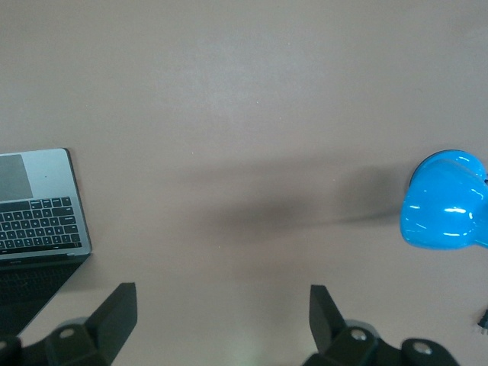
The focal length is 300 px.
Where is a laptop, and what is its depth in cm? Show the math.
Pixel: (44, 239)
Opposite edges: (45, 149), (45, 304)
Apparent size = 304 - 149 = 155 px
Real size ≈ 26.6 cm
Distance = focal length × real size / apparent size = 300 × 26.6 / 155 = 51.5 cm
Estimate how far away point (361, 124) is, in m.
0.527
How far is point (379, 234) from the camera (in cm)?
57.5
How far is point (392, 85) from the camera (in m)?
0.511
